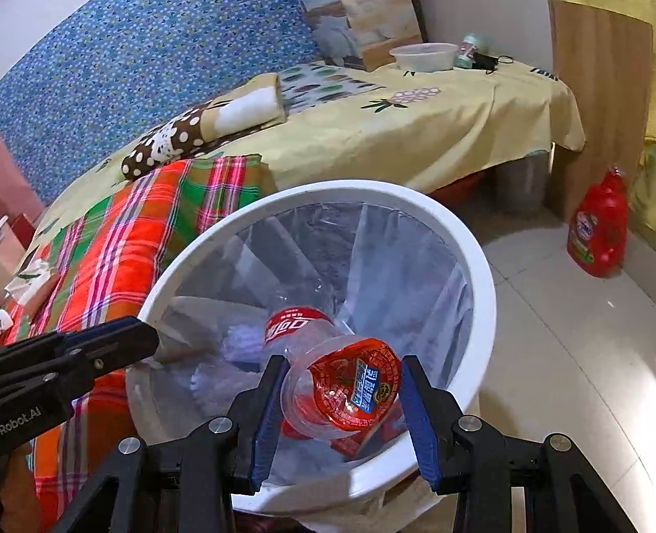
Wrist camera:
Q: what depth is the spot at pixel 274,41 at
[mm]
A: 1140
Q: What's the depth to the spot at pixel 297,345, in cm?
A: 20.6
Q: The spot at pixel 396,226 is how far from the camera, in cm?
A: 23.8
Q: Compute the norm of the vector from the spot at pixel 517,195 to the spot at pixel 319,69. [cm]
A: 90.0
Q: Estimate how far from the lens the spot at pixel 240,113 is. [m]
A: 0.670
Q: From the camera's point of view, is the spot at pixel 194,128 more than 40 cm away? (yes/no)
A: Yes.
